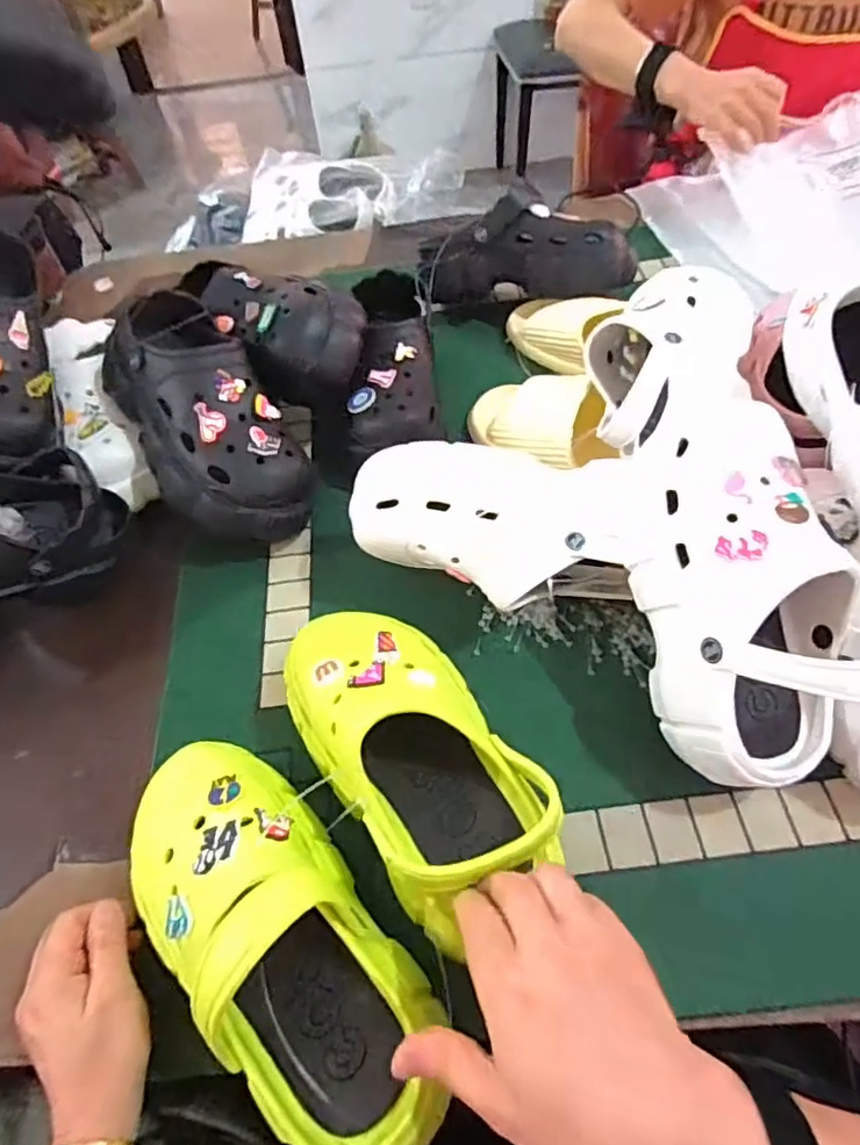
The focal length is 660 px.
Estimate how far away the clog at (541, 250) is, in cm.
74.8
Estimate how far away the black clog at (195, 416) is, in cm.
61.2
